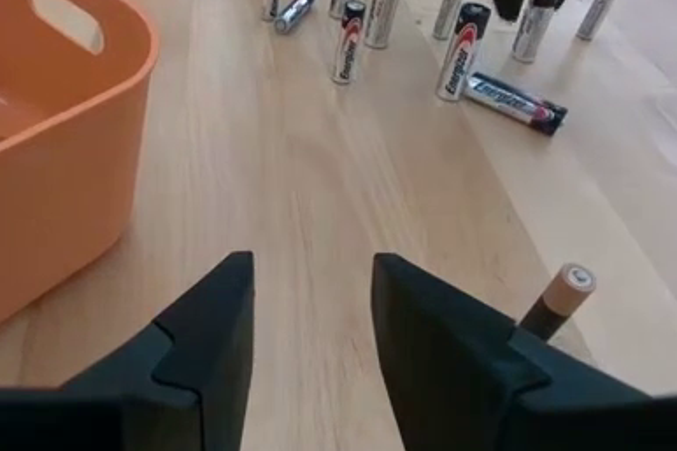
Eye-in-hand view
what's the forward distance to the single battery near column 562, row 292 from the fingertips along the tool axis About 4.9 cm, forward only.
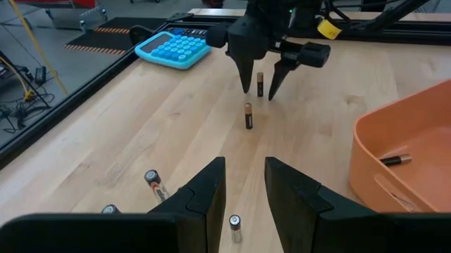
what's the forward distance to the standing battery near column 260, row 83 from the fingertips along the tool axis About 28.5 cm, forward only.
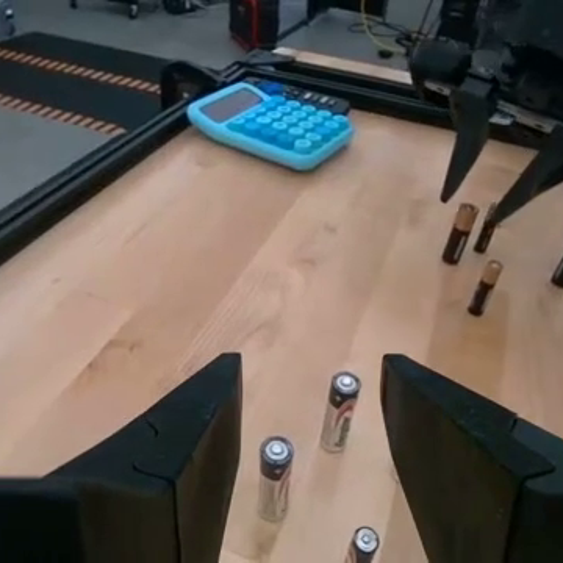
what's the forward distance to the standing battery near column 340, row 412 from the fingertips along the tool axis About 11.6 cm, forward only.
